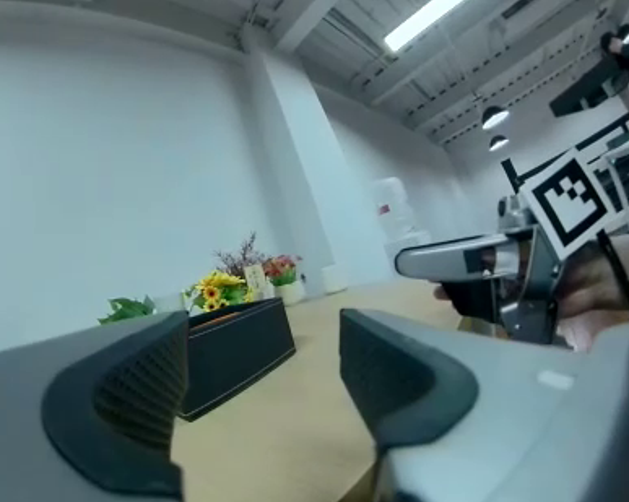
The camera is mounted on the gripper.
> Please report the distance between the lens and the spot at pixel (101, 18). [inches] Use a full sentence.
From the lens, the spot at pixel (101, 18) is about 27.6 in away.
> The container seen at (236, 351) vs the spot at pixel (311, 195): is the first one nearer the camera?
yes
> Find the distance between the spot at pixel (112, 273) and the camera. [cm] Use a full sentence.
The estimated depth of the spot at pixel (112, 273) from the camera is 82.2 cm.
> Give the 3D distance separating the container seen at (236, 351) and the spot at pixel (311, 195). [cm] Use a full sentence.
The real-world distance between the container seen at (236, 351) and the spot at pixel (311, 195) is approximately 119.9 cm.
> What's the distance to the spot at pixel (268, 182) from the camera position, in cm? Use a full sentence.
Looking through the camera, the spot at pixel (268, 182) is about 153.7 cm away.
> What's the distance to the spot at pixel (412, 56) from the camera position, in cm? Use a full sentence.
The camera is separated from the spot at pixel (412, 56) by 260.6 cm.
